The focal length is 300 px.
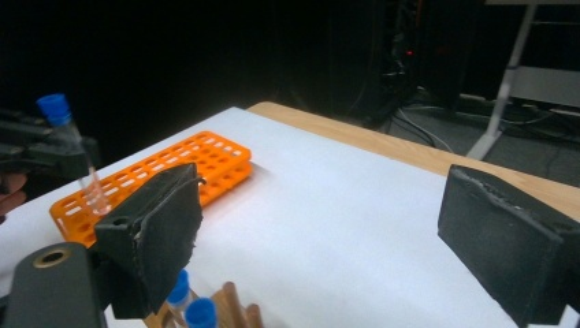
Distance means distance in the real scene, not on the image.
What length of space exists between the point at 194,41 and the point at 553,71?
156.6 centimetres

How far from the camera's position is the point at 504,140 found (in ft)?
5.304

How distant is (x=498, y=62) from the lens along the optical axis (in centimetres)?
181.7

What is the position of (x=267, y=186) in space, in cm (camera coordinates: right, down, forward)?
(-3.3, 3.4, 44.3)

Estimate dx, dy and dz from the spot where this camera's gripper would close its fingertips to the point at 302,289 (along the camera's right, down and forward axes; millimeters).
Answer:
(5, 121, 188)

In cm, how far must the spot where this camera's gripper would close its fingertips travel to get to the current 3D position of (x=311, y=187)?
32.1

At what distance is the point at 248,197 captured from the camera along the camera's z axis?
0.427 metres

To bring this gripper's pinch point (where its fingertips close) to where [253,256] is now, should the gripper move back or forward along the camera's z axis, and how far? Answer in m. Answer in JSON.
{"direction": "forward", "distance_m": 0.228}

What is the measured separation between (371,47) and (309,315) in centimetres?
145.3

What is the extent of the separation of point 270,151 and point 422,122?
1.621 meters

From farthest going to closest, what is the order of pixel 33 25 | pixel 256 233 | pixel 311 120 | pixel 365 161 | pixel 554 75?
pixel 554 75 → pixel 33 25 → pixel 311 120 → pixel 365 161 → pixel 256 233

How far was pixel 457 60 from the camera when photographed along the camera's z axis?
5.049 ft

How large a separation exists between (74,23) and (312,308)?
1002mm

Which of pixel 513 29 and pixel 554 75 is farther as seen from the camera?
pixel 513 29

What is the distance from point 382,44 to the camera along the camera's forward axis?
4.920ft

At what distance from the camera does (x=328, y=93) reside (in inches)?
67.14

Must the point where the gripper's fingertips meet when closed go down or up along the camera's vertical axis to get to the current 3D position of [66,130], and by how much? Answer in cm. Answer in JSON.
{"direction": "up", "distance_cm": 3.3}

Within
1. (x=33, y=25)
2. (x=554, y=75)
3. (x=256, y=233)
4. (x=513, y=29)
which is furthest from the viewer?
(x=513, y=29)

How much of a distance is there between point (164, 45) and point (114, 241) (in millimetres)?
1221

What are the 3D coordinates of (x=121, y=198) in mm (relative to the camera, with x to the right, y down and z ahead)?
(-214, 45, 377)

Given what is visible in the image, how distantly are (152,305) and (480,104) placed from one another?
7.711ft

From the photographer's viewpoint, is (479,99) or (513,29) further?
(479,99)

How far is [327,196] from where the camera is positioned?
41.3cm

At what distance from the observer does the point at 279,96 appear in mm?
1745

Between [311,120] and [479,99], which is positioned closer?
[311,120]

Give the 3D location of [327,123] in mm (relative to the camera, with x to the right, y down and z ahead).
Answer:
(81, -85, 631)

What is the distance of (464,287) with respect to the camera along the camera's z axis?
284 mm
